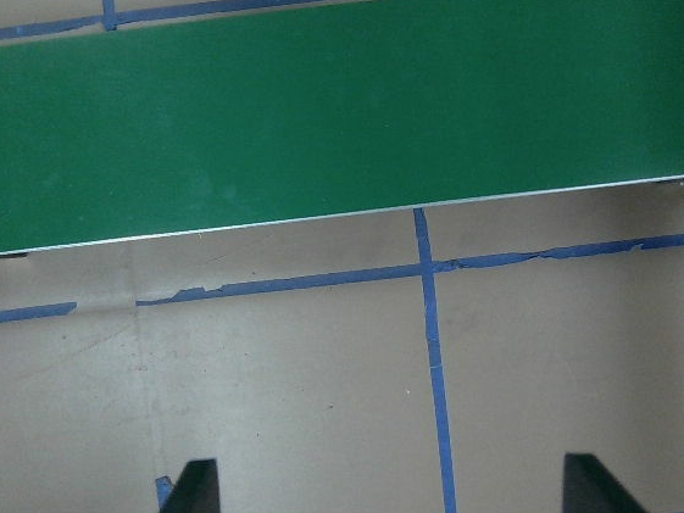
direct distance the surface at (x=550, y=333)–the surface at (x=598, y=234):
94 mm.
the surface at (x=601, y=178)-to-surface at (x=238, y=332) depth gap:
83 mm.
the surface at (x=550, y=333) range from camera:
482 mm.
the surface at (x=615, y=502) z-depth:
118 mm.
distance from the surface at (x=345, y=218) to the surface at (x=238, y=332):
135 mm.
